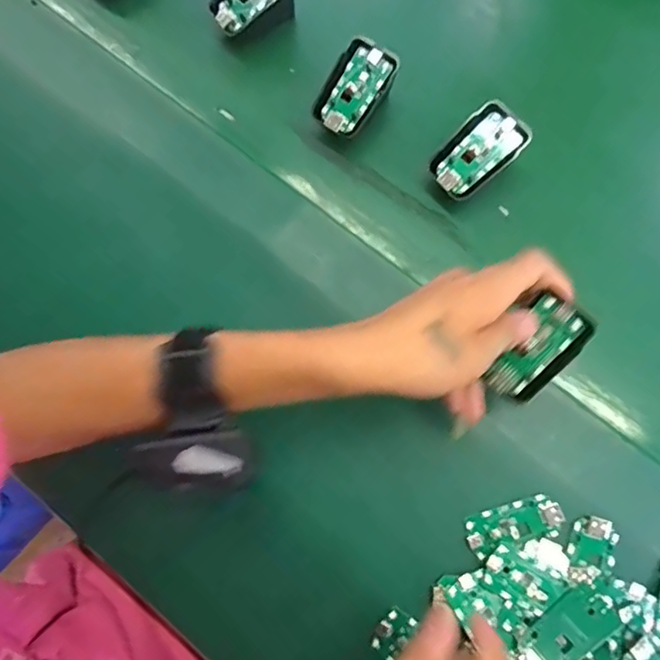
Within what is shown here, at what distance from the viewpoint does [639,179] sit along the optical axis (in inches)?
24.95

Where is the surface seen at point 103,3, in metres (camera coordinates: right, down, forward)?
(-0.204, -0.293, 0.506)

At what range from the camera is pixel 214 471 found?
292 millimetres

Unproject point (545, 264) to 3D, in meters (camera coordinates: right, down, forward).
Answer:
(0.126, -0.038, 0.318)

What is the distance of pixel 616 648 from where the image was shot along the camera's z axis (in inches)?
12.59

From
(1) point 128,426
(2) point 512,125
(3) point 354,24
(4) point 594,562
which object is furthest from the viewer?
(3) point 354,24

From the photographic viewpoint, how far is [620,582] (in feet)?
1.116

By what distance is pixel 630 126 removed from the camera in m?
0.617

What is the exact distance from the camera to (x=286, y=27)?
47.5cm

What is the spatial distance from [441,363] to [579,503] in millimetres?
167

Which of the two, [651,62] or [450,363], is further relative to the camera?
[651,62]

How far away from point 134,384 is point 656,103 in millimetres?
618

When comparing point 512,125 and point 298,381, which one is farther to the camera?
point 512,125

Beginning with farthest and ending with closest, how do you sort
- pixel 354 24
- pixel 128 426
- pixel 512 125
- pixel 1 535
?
pixel 1 535 > pixel 354 24 > pixel 512 125 > pixel 128 426

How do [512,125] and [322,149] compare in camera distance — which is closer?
[512,125]

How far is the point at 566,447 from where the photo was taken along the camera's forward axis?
0.372 meters

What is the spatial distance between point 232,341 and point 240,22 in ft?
1.014

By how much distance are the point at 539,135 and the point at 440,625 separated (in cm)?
55.7

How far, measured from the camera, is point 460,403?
1.110 feet

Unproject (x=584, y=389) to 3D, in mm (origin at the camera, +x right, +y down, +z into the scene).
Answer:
(185, 43, 389)

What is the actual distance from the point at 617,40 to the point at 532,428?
0.453m

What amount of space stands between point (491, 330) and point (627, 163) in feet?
1.487

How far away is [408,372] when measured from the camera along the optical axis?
0.946 feet
